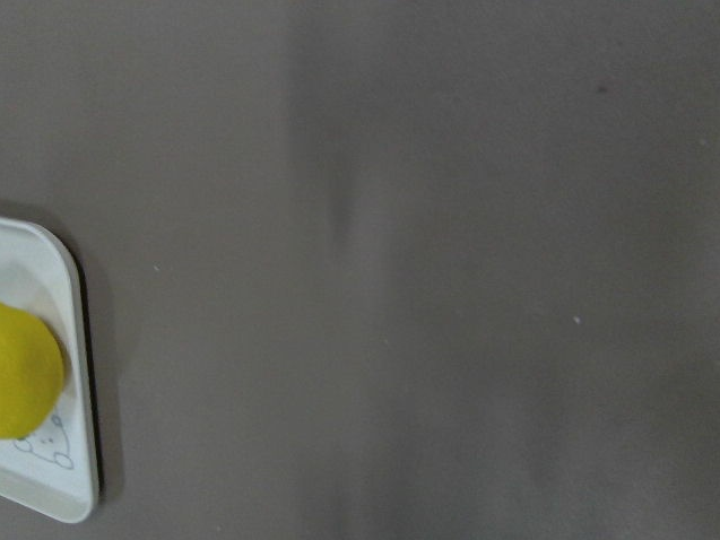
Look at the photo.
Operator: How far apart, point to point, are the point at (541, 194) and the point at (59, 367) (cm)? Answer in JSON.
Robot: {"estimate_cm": 30.7}
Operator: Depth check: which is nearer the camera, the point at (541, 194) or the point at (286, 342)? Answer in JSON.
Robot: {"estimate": "point at (541, 194)"}
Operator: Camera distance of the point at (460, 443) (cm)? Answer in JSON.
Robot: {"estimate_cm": 26.0}
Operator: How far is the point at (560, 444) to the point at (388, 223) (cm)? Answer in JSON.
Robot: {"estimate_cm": 12.9}
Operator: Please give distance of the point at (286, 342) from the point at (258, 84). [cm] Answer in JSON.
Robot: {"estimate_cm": 13.3}
